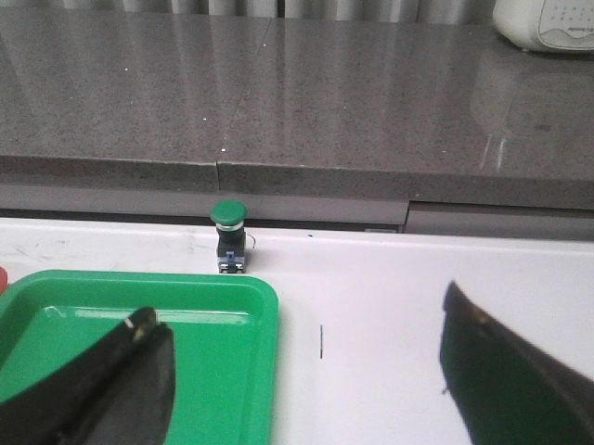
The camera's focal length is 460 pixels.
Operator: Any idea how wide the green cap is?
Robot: ~3.7 cm
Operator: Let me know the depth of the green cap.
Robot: ~47.8 cm
